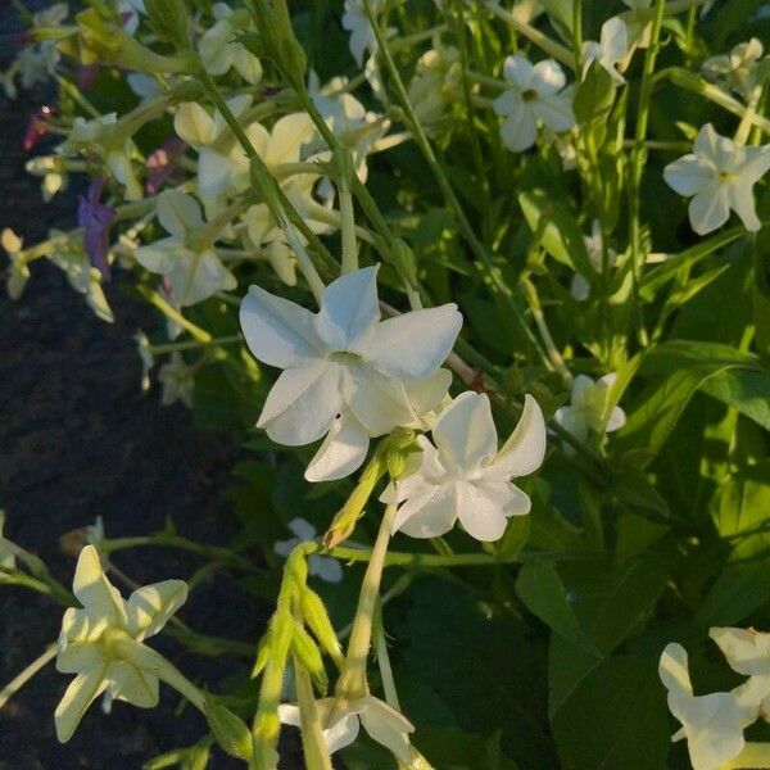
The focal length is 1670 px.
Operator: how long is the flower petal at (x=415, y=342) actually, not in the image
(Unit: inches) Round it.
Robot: Around 1 in, longest side.
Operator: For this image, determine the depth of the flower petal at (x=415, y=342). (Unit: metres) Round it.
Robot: It's roughly 0.39 m from the lens.
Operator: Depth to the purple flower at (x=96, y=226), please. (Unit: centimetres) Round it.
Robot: Looks like 52 cm.
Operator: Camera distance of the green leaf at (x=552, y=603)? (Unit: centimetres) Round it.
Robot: About 53 cm from the camera.
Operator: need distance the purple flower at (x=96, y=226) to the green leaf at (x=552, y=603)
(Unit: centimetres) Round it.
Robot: About 19 cm, straight-line.
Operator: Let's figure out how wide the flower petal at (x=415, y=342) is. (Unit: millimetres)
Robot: Maybe 15 mm.
